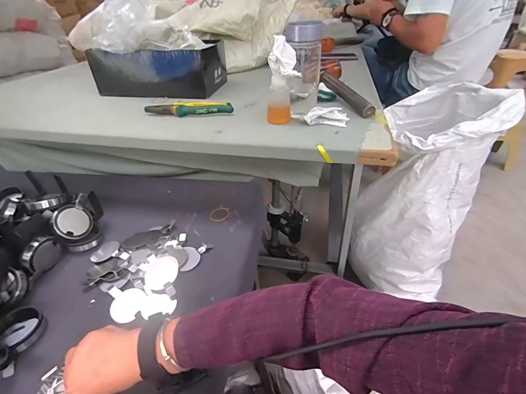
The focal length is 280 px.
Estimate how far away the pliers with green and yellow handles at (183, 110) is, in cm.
64.8
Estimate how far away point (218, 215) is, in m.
0.649
